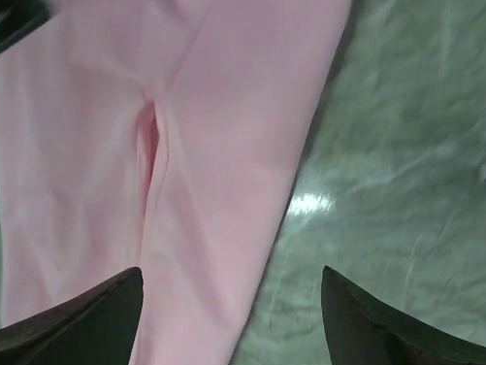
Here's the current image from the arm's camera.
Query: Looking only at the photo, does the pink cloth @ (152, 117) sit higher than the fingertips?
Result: yes
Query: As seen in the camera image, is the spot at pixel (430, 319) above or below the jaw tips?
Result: below
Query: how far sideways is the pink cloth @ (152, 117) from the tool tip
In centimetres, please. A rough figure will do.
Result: 5 to the left
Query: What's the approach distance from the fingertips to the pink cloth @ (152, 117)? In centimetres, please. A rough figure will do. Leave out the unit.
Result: 12
